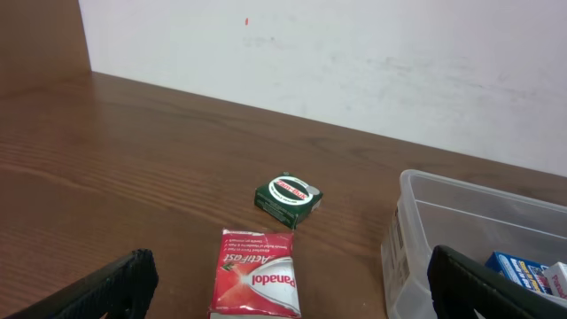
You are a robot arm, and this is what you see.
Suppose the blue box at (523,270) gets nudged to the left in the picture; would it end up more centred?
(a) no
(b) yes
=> (b)
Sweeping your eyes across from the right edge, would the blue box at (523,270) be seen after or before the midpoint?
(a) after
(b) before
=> (b)
